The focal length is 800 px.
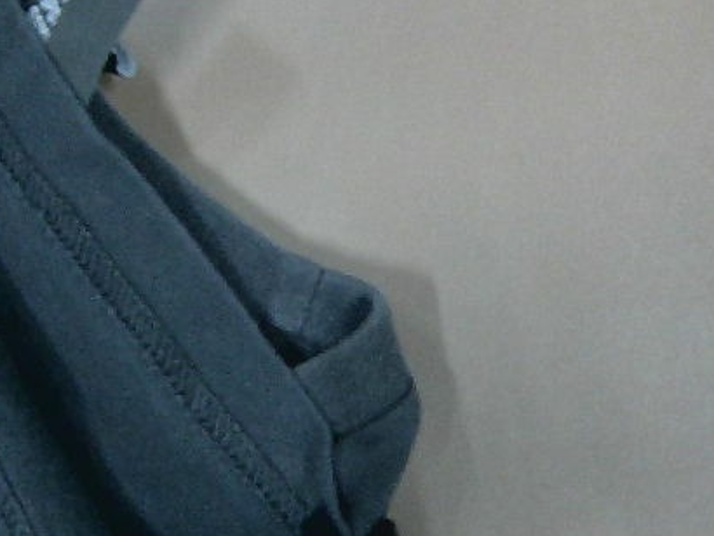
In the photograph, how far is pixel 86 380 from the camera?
17.4 cm

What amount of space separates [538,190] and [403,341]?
1.73 inches

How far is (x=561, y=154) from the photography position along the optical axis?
179mm

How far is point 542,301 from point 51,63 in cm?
12.2

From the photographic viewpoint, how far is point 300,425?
162 millimetres

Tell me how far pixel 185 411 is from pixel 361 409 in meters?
0.037

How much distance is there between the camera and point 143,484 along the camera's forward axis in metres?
0.170

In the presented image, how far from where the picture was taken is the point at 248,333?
16.9 cm

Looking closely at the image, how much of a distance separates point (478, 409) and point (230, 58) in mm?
101

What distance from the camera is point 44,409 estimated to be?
0.575ft

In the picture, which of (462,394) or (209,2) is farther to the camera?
(209,2)

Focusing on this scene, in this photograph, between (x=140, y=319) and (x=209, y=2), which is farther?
(x=209, y=2)

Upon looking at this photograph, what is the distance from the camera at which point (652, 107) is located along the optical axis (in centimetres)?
17.9

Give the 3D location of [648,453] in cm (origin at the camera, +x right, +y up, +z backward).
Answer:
(5.8, -3.7, -16.6)

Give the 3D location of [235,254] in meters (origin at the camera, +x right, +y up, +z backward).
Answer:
(-0.027, 0.003, -0.178)

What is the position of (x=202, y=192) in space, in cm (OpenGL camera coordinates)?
(-3.5, 1.7, -18.0)

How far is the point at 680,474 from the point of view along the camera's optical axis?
0.165m

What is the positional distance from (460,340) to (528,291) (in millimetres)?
18

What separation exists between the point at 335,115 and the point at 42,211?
0.070 metres

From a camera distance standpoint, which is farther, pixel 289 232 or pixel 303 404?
pixel 289 232

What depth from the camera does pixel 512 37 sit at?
185mm
